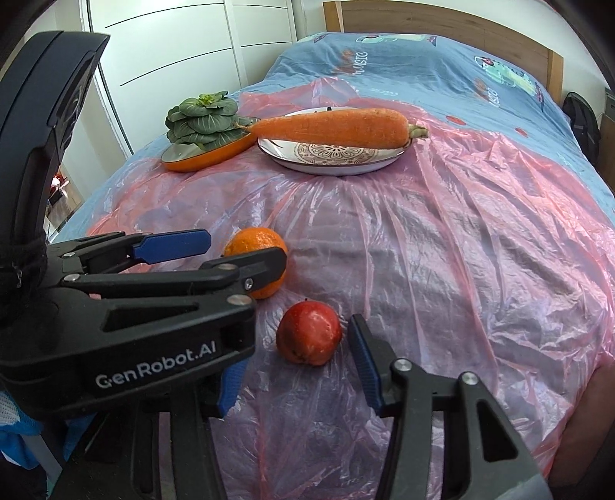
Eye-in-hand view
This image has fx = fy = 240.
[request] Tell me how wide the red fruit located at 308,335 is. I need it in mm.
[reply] 30 mm
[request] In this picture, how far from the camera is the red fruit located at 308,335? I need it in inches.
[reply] 4.1 in
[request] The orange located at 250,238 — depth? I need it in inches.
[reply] 5.5 in
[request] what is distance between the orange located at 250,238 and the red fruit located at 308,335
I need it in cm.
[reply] 6.9 cm
